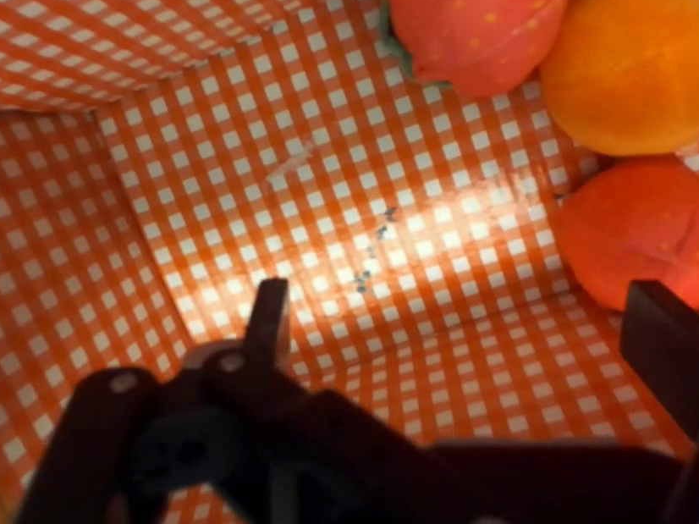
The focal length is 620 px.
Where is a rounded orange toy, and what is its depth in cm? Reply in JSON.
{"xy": [652, 55], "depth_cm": 16.7}
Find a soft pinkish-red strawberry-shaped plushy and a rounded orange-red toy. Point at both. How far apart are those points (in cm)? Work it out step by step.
Soft pinkish-red strawberry-shaped plushy: at (474, 8), depth ~ 17.4 cm
Rounded orange-red toy: at (644, 228), depth ~ 20.3 cm
Gap in the image plane ~ 8.8 cm
Depth gap = 20.3 - 17.4 = 2.9 cm
Straight-line distance = sqrt(gap in the image plane**2 + depth gap**2) = sqrt(8.8**2 + 2.9**2) = 9.3 cm
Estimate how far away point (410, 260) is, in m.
0.248
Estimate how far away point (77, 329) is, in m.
0.211
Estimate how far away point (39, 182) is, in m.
0.211
